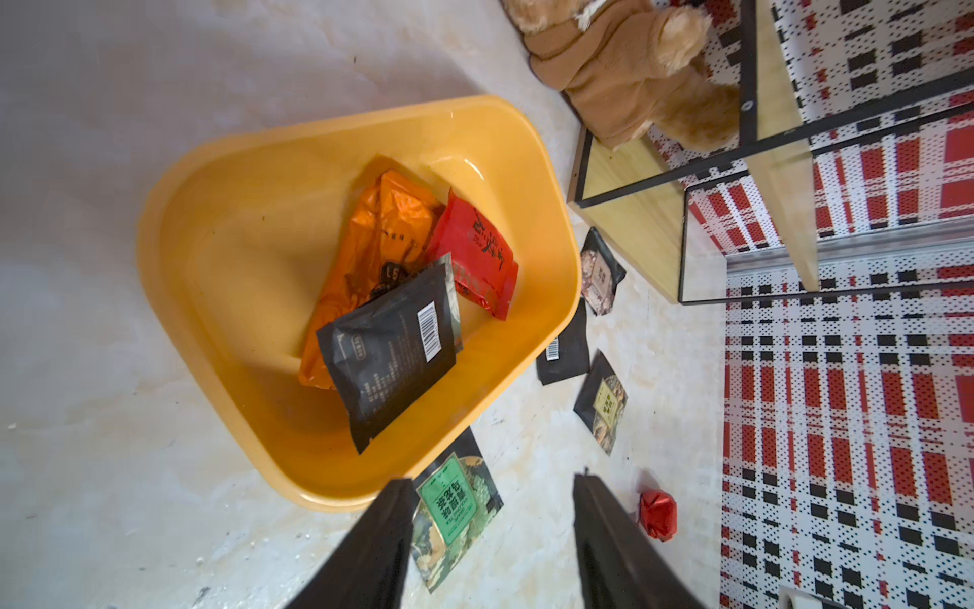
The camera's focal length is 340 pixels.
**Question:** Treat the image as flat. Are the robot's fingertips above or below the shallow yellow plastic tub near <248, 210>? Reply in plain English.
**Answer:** The robot's fingertips appear below the shallow yellow plastic tub near <248, 210> in the image.

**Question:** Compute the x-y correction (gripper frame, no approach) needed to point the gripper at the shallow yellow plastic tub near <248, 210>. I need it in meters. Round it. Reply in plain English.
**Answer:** The in-plane displacement from the gripper axis to the shallow yellow plastic tub near <248, 210> amounts to 0.13 meters left and 0.05 meters up.

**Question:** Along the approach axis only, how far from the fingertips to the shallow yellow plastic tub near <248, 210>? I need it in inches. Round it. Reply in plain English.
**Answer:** The fingertips would draw level with the shallow yellow plastic tub near <248, 210> after a forward move of 5 inches.

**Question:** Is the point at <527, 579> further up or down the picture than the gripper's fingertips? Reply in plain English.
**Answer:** The point at <527, 579> is further down in the picture.

